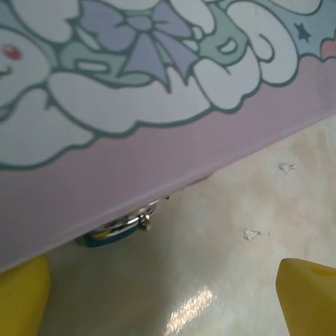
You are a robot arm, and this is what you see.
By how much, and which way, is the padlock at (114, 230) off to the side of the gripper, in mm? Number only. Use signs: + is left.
+19
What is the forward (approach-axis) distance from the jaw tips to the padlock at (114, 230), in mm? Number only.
17
